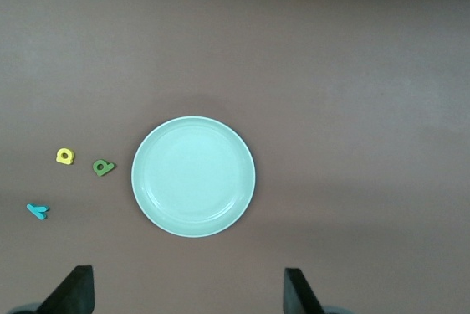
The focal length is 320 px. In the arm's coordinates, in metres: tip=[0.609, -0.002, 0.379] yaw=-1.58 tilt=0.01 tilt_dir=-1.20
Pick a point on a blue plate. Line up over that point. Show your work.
Blue plate: at (192, 176)
Going straight down, the gripper lands at: (201, 167)
Gap right in the picture ≈ -0.016 m
Gap up in the picture ≈ -0.014 m
Picture right, in the arm's axes = (cos(yaw), sin(yaw)) = (cos(-1.58), sin(-1.58)) = (-0.009, -1.000)
Picture up, in the arm's axes = (-sin(yaw), cos(yaw)) = (1.000, -0.009)
Move = gap right × picture right + gap up × picture up = -0.016 × (-0.009, -1.000) + (-0.014) × (1.000, -0.009) = (-0.014, 0.016) m
Target = tip + move = (0.609, -0.002) + (-0.014, 0.016) = (0.595, 0.014) m
Length of the move = √((-0.014)² + 0.016²) = 0.021 m
Lined up to begin with (within 0.02 m)? 0.021 ≥ 0.02, so no
